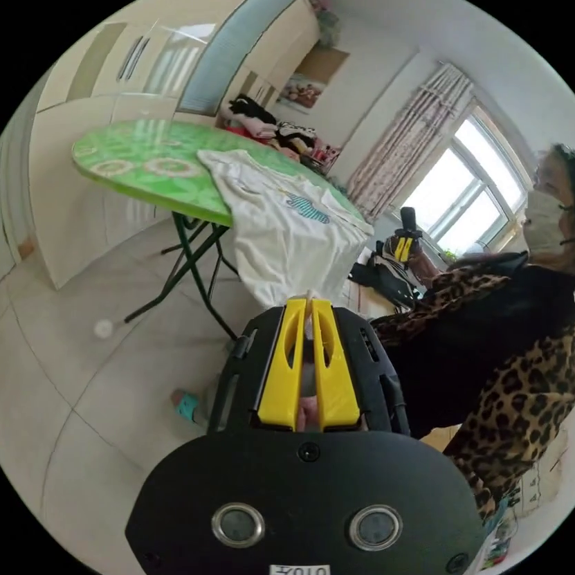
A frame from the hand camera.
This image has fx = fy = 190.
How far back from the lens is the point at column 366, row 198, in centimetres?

Roughly 206.6 cm from the viewpoint.

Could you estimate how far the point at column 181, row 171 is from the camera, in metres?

Somewhere near 0.306 m.

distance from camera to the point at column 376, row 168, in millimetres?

About 1849 mm.

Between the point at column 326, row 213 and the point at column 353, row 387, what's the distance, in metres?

Just about 0.507 m.

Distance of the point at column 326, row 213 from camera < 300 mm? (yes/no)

No.

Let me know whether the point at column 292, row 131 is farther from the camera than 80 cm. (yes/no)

Yes.

